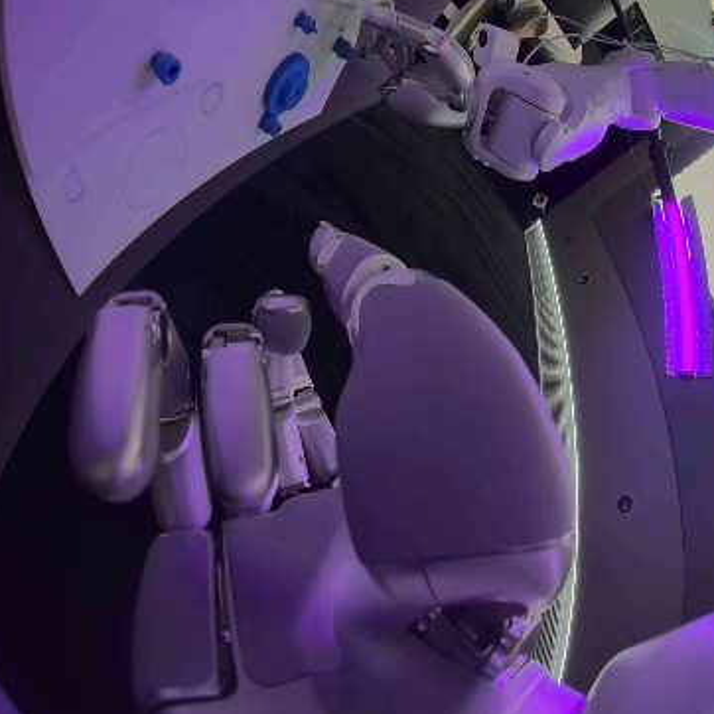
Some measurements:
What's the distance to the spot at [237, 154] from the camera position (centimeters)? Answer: 24.3cm
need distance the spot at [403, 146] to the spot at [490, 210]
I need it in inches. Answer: 39.3in
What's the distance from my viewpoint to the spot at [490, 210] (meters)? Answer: 1.931m
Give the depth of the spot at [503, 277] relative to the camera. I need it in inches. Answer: 67.6in
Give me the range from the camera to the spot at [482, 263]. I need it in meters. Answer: 1.574m
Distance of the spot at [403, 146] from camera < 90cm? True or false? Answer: false
